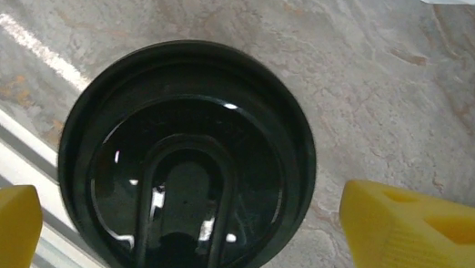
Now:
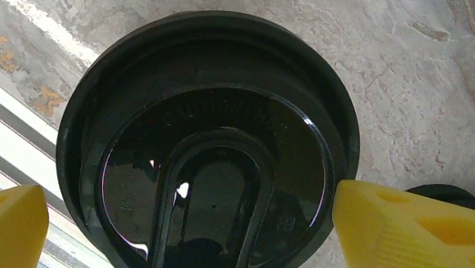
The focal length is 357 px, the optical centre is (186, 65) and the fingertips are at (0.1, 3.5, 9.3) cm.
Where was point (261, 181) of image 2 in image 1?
[224, 181]
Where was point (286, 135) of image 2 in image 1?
[241, 138]
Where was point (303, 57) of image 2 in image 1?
[259, 75]
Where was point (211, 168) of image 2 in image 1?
[181, 168]
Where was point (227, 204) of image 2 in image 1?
[196, 201]
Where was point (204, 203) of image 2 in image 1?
[176, 199]
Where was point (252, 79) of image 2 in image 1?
[211, 92]
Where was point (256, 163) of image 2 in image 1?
[218, 164]
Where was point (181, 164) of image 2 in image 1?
[156, 164]
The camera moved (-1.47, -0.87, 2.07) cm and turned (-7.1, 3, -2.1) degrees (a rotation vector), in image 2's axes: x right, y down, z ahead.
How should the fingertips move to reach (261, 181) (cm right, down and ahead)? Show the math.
In image 1: (224, 181)
Lens distortion: small
Corrected for the turn = (224, 181) rotated by (7.1, -3, 2.1) degrees = (201, 134)
Shift in x = 201 - 261 = -60 px
Pixels from centre = 201 - 186 = 15 px
Depth = (focal length * move right - pixels from centre * move ahead) / shift = (357 * (-1.47) - 15 * 2.07) / (-60) = (-524.79 - 31.05) / (-60) = -555.84 / (-60) = 9.3 cm
Right of the camera = (x - centre x) * depth / focal length = (261 - 186) * 9.3 / 357 = 2.0 cm
Down from the camera = (y - centre y) * depth / focal length = (181 - 65) * 9.3 / 357 = 3.0 cm
Offset = (right, down, depth) - fingertips = (2.0, 3.0, 9.3) - (0.1, 3.5, 9.3) = (1.9, -0.5, 0.0) cm
If I closed now, would that point be between the fingertips? yes
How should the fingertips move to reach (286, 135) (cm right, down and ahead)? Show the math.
In image 1: (241, 138)
Lens distortion: small
Corrected for the turn = (241, 138) rotated by (7.1, -3, 2.1) degrees = (219, 94)
Shift in x = 219 - 286 = -67 px
Pixels from centre = 219 - 186 = 33 px
Depth = (focal length * move right - pixels from centre * move ahead) / shift = (357 * (-1.47) - 33 * 2.07) / (-67) = (-524.79 - 68.31) / (-67) = -593.1 / (-67) = 8.9 cm
Right of the camera = (x - centre x) * depth / focal length = (286 - 186) * 8.9 / 357 = 2.5 cm
Down from the camera = (y - centre y) * depth / focal length = (135 - 65) * 8.9 / 357 = 1.7 cm
Offset = (right, down, depth) - fingertips = (2.5, 1.7, 8.9) - (0.1, 3.5, 9.3) = (2.4, -1.8, -0.4) cm
If I closed now, would that point be between the fingertips? maybe
